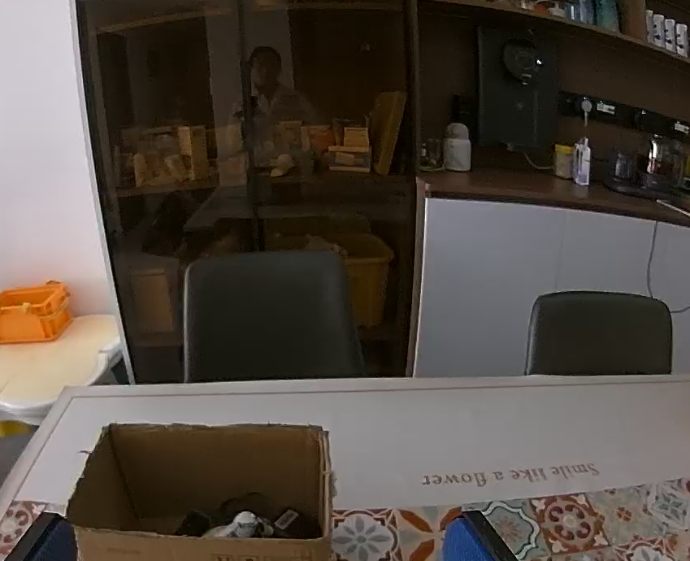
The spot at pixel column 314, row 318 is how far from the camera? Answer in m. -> About 1.13 metres.
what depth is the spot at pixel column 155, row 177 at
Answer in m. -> About 1.30 metres.
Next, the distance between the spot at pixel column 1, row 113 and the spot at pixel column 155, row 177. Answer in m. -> About 0.78 metres.
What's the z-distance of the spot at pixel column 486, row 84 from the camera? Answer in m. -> About 1.45 metres.
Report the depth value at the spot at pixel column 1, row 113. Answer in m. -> About 1.43 metres.
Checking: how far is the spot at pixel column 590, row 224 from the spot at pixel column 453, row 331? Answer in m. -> About 0.49 metres.
